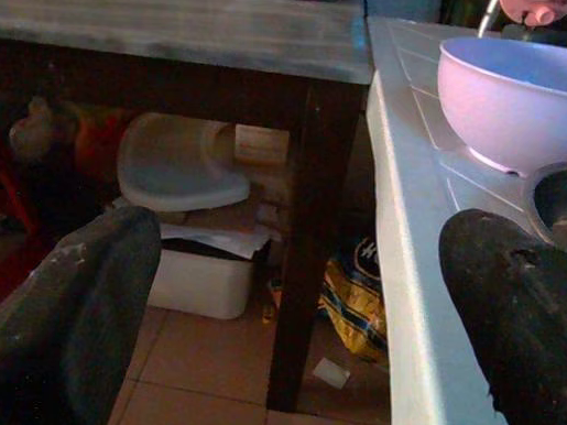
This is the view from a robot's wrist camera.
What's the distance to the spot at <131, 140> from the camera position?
103.6cm
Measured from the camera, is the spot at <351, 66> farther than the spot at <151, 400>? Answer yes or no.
No
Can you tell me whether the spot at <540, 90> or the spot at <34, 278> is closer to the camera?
The spot at <34, 278>
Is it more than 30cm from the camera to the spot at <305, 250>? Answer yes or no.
Yes
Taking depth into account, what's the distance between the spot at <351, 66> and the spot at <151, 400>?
71.7cm
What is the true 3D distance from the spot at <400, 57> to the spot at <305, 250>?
27.5cm
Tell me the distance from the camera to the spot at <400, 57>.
51.2cm
